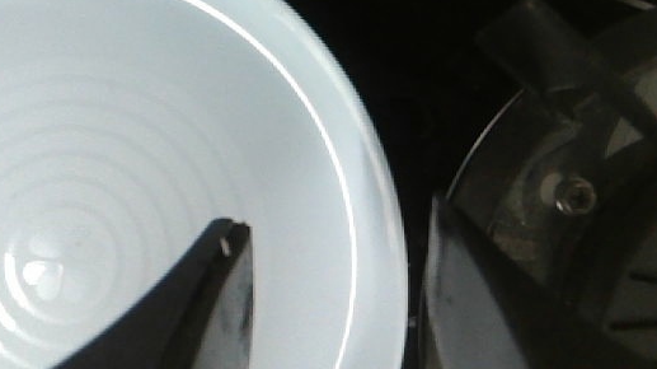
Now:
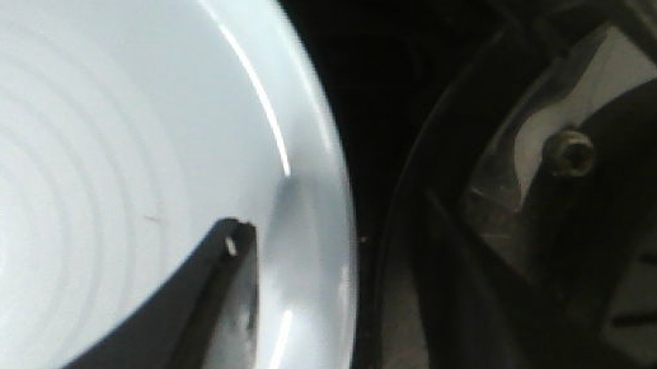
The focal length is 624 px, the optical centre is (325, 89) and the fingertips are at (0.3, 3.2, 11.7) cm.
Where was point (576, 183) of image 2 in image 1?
[583, 220]
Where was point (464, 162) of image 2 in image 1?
[492, 201]
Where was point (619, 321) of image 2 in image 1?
[616, 326]
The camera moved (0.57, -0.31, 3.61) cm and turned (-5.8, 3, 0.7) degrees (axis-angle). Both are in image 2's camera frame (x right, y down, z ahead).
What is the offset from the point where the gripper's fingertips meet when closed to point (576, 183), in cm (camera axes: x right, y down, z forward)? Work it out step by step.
In image 1: (583, 220)
Lens distortion: small
Corrected for the turn = (583, 220) rotated by (5.8, -3, -0.7) degrees = (543, 150)
Disparity in x = 543 - 576 = -33 px
Pixels from centre = 543 - 325 = 218 px
Depth = (focal length * move right - pixels from centre * move ahead) / disparity = (624 * 0.57 - 218 * 3.61) / (-33) = (355.68 - 786.98) / (-33) = -431.3 / (-33) = 13.1 cm
Right of the camera = (x - centre x) * depth / focal length = (576 - 325) * 13.1 / 624 = 5.3 cm
Down from the camera = (y - centre y) * depth / focal length = (183 - 89) * 13.1 / 624 = 2.0 cm
From the fingertips = (right, down, depth) - fingertips = (5.3, 2.0, 13.1) - (0.3, 3.2, 11.7) = (5.0, -1.2, 1.4) cm
If I closed now, would that point be between the fingertips? no
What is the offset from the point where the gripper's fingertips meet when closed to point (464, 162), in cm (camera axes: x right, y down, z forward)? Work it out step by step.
In image 1: (492, 201)
Lens distortion: small
Corrected for the turn = (492, 201) rotated by (5.8, -3, -0.7) degrees = (456, 134)
Disparity in y = 134 - 162 = -28 px
Pixels from centre = 134 - 89 = 45 px
Depth = (focal length * move down - pixels from centre * move ahead) / disparity = (624 * (-0.31) - 45 * 3.61) / (-28) = (-193.44 - 162.45) / (-28) = -355.89 / (-28) = 12.7 cm
Right of the camera = (x - centre x) * depth / focal length = (464 - 325) * 12.7 / 624 = 2.8 cm
Down from the camera = (y - centre y) * depth / focal length = (162 - 89) * 12.7 / 624 = 1.5 cm
From the fingertips = (right, down, depth) - fingertips = (2.8, 1.5, 12.7) - (0.3, 3.2, 11.7) = (2.5, -1.7, 1.0) cm
If I closed now, would that point be between the fingertips? no
